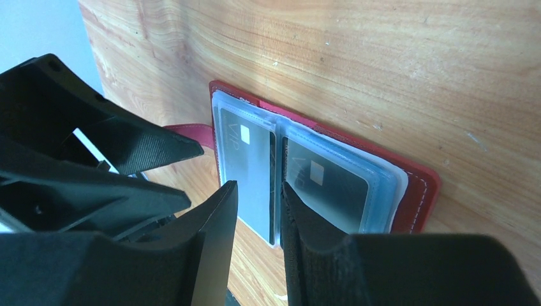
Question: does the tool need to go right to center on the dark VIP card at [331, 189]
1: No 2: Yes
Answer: 2

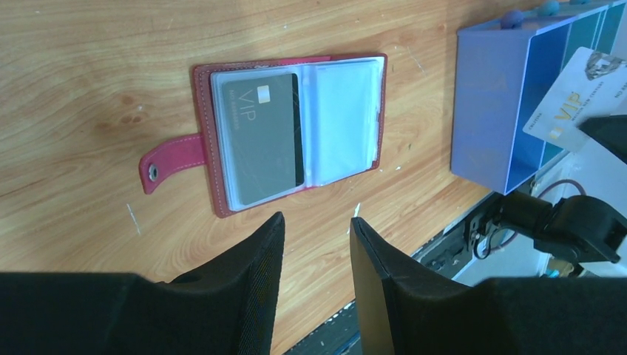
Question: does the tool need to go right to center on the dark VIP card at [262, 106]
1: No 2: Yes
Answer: 1

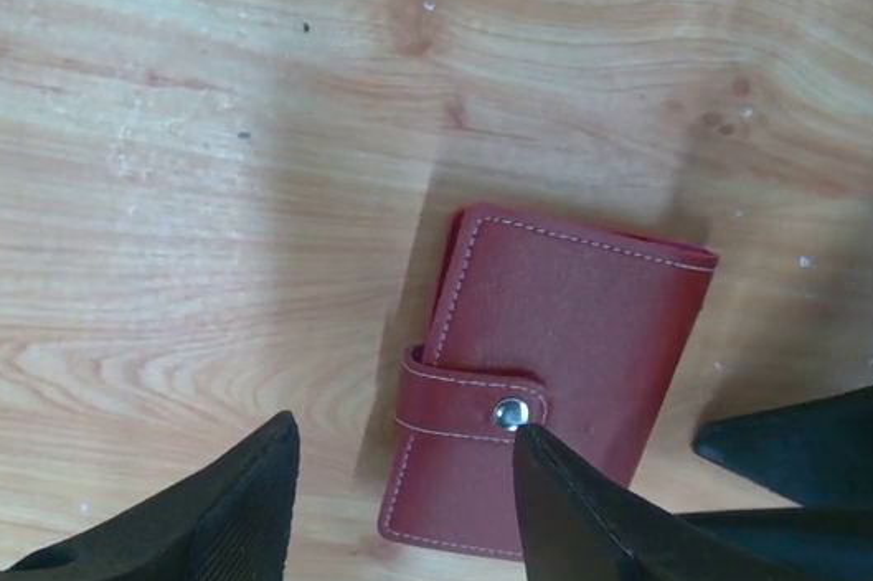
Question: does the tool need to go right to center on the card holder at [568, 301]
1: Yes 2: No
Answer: 1

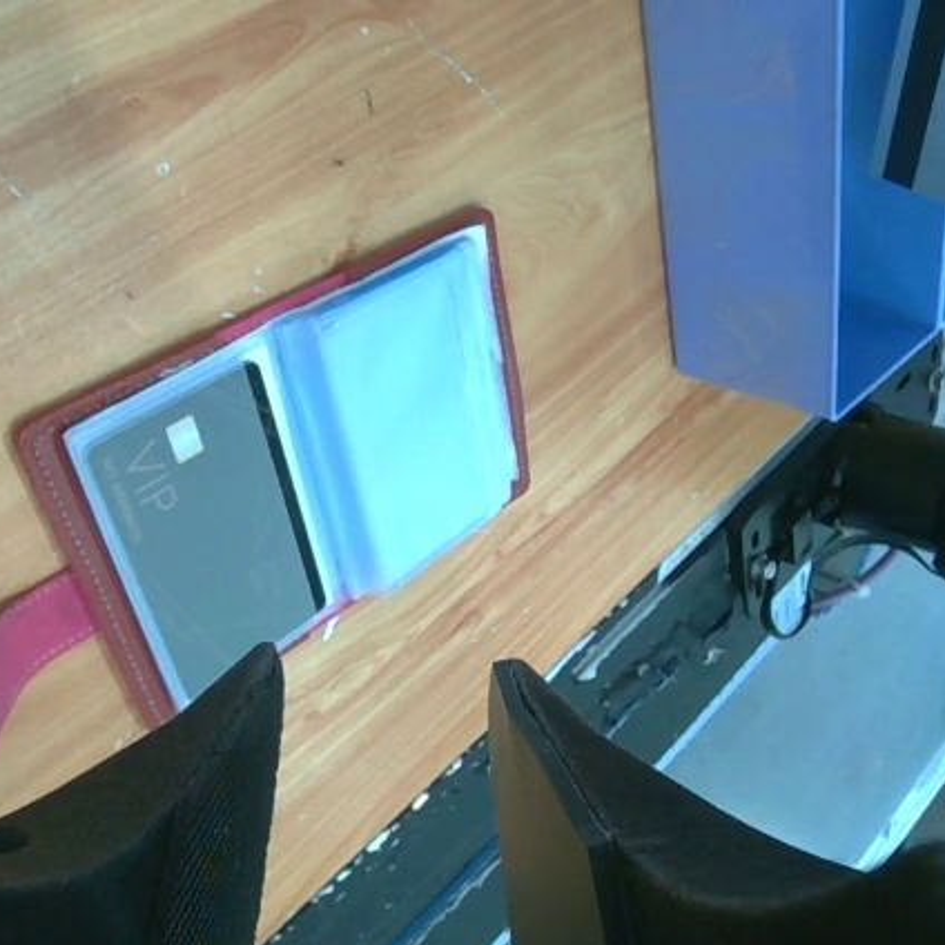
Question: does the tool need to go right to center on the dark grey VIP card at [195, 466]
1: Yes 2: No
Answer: 2

